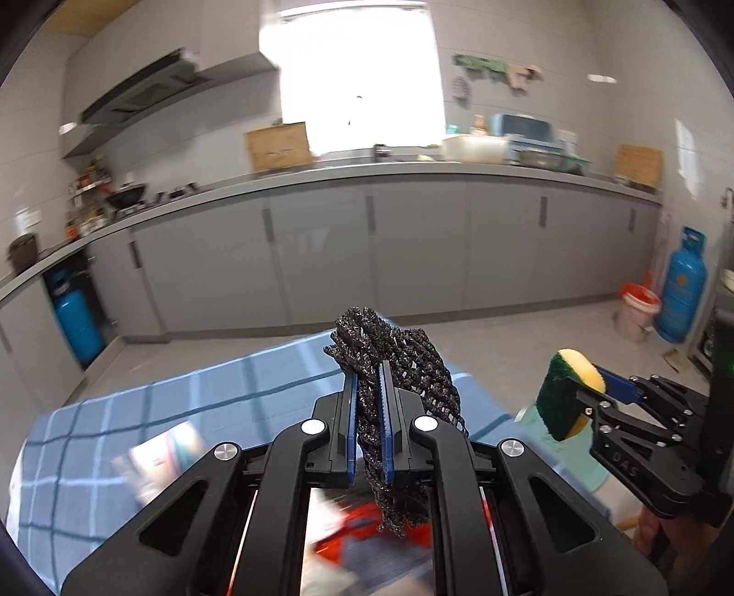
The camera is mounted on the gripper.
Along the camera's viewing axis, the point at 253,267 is 121.5 cm out.
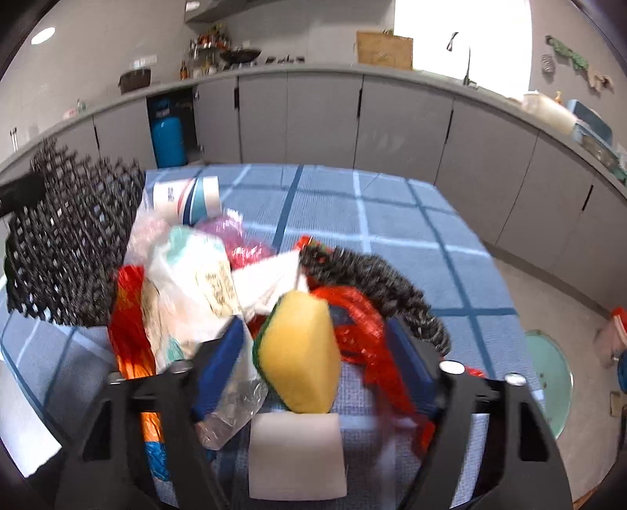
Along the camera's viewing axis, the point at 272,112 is 121.8 cm out.
